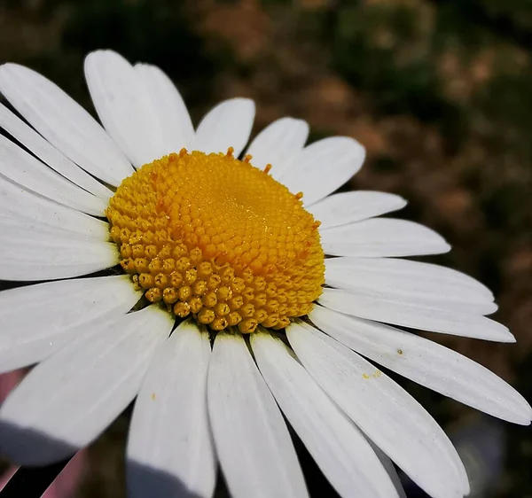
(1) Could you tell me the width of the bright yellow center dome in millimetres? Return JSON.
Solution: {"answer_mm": 16}
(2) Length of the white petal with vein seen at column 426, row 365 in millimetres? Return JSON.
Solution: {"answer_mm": 17}
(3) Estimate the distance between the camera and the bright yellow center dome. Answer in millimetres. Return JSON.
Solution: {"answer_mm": 65}
